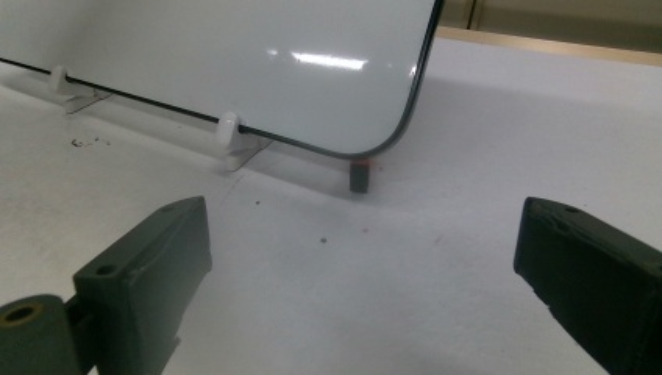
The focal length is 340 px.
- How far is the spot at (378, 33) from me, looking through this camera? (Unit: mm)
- Around 167 millimetres.
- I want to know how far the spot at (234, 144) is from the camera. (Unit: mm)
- Around 196 millimetres.
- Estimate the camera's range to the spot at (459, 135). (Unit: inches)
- Around 8.8 inches.
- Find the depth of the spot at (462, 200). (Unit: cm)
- Around 18.3 centimetres.
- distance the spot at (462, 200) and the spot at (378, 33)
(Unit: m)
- Around 0.097 metres.
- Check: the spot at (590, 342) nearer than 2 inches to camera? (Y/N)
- N.
